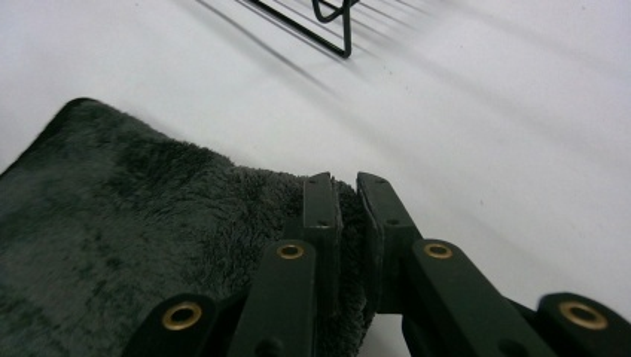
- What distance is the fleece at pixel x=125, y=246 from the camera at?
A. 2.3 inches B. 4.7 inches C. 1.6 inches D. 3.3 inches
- B.
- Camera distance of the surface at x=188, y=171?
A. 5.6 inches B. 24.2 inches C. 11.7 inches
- A.
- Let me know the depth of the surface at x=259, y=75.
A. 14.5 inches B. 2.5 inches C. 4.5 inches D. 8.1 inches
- D.
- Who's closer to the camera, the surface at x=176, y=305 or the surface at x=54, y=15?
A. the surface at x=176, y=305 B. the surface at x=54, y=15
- A.
